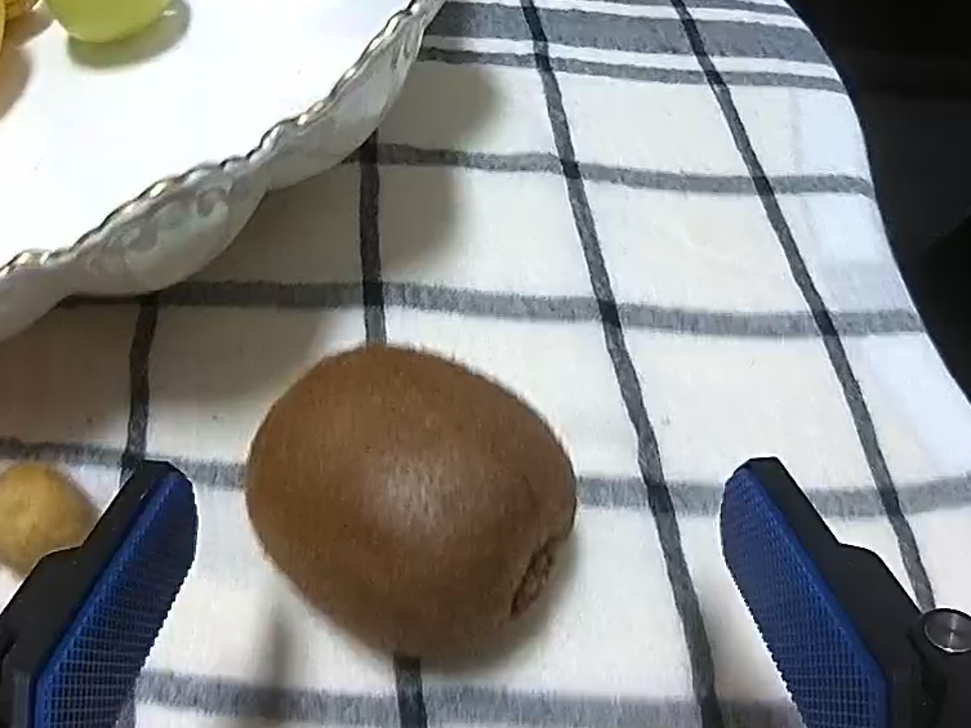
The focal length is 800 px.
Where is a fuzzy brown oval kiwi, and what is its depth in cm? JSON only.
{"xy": [410, 500], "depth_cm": 12.5}
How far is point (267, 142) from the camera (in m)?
0.159
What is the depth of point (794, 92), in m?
0.272
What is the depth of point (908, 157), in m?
0.508
